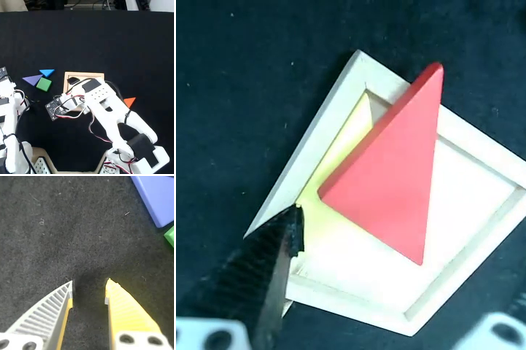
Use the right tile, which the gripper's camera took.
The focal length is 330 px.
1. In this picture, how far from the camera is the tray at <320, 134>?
13.3 cm
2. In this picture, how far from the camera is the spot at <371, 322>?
18.8 cm
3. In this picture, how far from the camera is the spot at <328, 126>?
13.3 cm
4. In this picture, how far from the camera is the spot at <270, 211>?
14.3 cm
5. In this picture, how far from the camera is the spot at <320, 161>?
13.9 cm
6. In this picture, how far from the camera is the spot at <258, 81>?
12.6 cm
